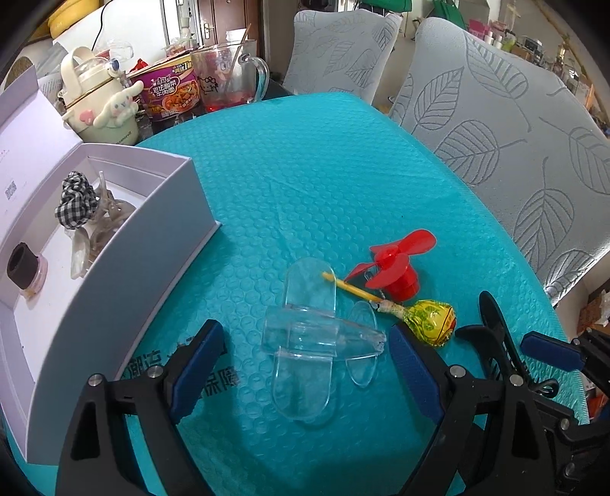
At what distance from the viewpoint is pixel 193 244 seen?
5.31 inches

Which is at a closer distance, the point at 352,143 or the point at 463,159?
the point at 352,143

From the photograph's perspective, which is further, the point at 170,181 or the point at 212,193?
the point at 212,193

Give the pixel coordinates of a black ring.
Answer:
(23,265)

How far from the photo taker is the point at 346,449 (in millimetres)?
83

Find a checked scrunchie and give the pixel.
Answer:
(76, 200)

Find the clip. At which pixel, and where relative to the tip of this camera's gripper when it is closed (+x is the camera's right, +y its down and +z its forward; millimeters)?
[496,336], offset (105, 7, -41)

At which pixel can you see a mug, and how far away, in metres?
(229,80), 0.211 metres

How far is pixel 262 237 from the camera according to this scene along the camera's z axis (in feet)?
0.484

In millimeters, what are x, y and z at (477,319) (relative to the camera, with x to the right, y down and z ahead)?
(110, 39, 115)

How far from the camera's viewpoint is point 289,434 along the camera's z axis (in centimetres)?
8.8

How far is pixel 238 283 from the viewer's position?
13.1 cm

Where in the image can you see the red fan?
[397, 267]

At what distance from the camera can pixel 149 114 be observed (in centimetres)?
27.6

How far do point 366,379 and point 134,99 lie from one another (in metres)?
0.387

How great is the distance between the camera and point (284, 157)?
186 mm

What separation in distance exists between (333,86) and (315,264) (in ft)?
1.862

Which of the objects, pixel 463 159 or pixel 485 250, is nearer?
pixel 485 250

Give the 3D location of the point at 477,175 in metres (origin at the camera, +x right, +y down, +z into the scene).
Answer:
(0.241, -0.115, 0.244)

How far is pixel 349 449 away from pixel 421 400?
1.82 inches

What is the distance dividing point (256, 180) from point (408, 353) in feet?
0.514

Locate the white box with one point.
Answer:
(126, 275)

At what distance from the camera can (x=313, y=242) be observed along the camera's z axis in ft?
0.477
